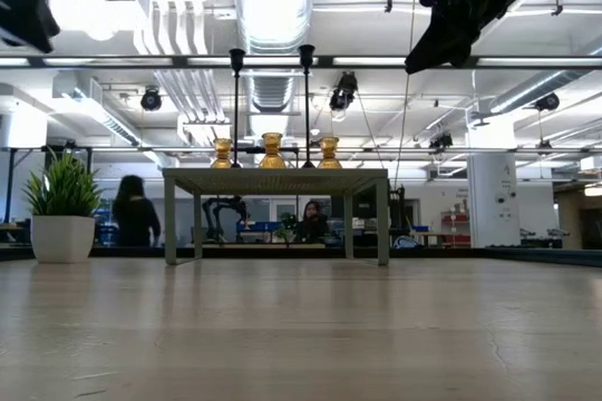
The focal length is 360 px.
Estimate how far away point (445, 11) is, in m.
0.485
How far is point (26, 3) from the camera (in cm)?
36.8
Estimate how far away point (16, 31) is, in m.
0.354
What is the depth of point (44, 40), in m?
0.352
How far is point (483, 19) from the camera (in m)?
0.490
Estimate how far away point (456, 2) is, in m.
0.466
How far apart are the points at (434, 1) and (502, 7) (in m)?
0.092
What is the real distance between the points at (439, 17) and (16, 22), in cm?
51.0
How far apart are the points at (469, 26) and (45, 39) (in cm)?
54.5
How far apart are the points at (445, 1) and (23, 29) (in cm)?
54.5
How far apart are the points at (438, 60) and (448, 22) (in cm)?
6.4
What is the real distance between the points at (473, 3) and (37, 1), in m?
0.486
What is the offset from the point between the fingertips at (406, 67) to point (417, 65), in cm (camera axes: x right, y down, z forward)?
2.0, -0.6, 0.7
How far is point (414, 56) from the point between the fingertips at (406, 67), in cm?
2.3
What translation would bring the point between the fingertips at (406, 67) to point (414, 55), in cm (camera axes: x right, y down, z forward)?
0.2, -1.0, -2.2
